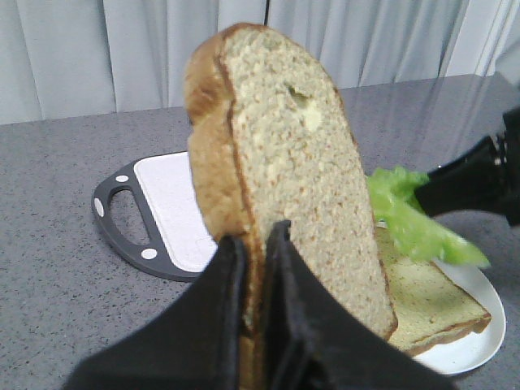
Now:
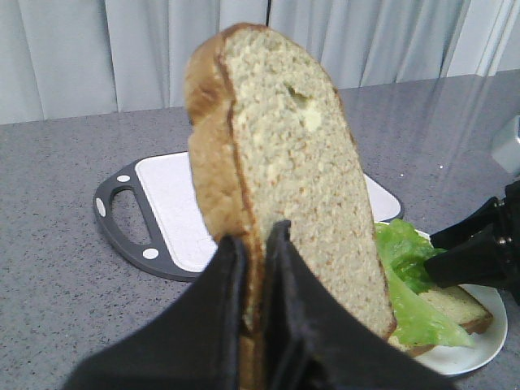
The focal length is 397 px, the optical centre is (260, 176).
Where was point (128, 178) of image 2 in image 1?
[127, 178]
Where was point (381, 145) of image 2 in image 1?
[380, 145]
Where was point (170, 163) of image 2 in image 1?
[169, 163]
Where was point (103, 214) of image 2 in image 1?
[102, 215]
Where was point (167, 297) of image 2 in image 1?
[166, 297]
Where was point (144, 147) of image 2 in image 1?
[142, 147]
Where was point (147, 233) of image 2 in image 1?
[146, 233]
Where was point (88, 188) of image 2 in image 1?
[86, 189]
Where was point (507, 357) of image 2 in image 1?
[505, 357]
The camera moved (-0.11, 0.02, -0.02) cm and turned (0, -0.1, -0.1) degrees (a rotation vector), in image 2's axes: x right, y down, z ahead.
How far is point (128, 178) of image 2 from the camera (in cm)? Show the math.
Match in image 1: (127, 178)
Lens distortion: small
With the camera's turn undone = (127, 178) rotated by (0, 0.1, 0.1) degrees = (128, 178)
Parallax in x = 128 - 128 = 0 px, too small to triangulate
Depth ≈ 51.5 cm
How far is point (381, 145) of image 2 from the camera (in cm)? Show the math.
Match in image 1: (380, 145)
Lens distortion: small
With the camera's turn undone = (380, 145) rotated by (0, 0.1, 0.1) degrees = (381, 145)
Parallax in x = 381 - 381 = 0 px, too small to triangulate
Depth ≈ 67.4 cm
